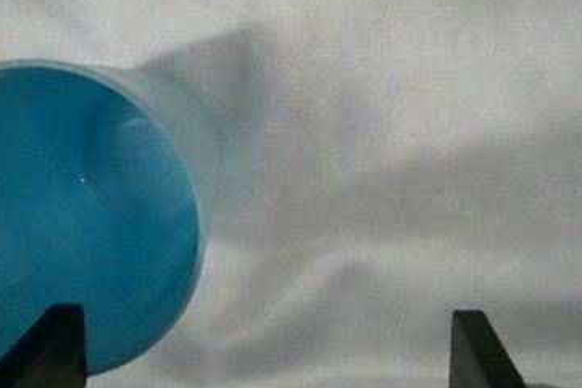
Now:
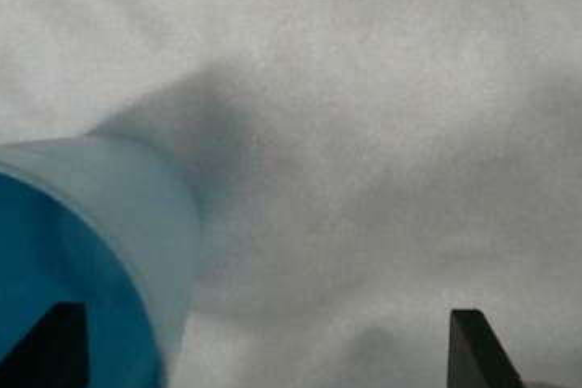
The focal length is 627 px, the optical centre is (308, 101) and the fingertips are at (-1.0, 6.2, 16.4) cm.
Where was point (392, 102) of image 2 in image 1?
[394, 76]
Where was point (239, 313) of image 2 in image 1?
[244, 237]
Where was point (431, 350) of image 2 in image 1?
[400, 288]
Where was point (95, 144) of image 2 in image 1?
[142, 79]
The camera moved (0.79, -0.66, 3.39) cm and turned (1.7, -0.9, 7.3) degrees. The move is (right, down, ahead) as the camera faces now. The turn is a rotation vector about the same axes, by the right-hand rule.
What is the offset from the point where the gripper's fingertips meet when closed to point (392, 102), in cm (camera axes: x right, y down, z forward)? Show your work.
Match in image 1: (394, 76)
Lens distortion: small
With the camera's turn undone = (394, 76) rotated by (-1.7, 0.9, -7.3) degrees = (401, 83)
Shift in y = 83 - 102 = -19 px
Pixels from centre = 83 - 101 = -18 px
Depth = (focal length * move down - pixels from centre * move ahead) / shift = (627 * (-0.66) - (-18) * 3.39) / (-19) = (-413.82 - (-61.02)) / (-19) = -352.8 / (-19) = 18.6 cm
Right of the camera = (x - centre x) * depth / focal length = (392 - 308) * 18.6 / 627 = 2.5 cm
Down from the camera = (y - centre y) * depth / focal length = (102 - 101) * 18.6 / 627 = 0.0 cm
From the fingertips = (right, down, depth) - fingertips = (2.5, 0.0, 18.6) - (-1.0, 6.2, 16.4) = (3.5, -6.2, 2.2) cm
Between the fingers? no
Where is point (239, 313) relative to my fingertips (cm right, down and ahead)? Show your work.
Match in image 1: (244, 237)
Lens distortion: small
With the camera's turn undone = (244, 237) rotated by (-1.7, 0.9, -7.3) degrees = (273, 263)
Shift in y = 263 - 313 = -50 px
Pixels from centre = 263 - 101 = 162 px
Depth = (focal length * move down - pixels from centre * move ahead) / shift = (627 * (-0.66) - 162 * 3.39) / (-50) = (-413.82 - 549.18) / (-50) = -963 / (-50) = 19.3 cm
Right of the camera = (x - centre x) * depth / focal length = (239 - 308) * 19.3 / 627 = -2.1 cm
Down from the camera = (y - centre y) * depth / focal length = (313 - 101) * 19.3 / 627 = 6.5 cm
From the fingertips = (right, down, depth) - fingertips = (-2.1, 6.5, 19.3) - (-1.0, 6.2, 16.4) = (-1.1, 0.3, 2.9) cm
Between the fingers? no
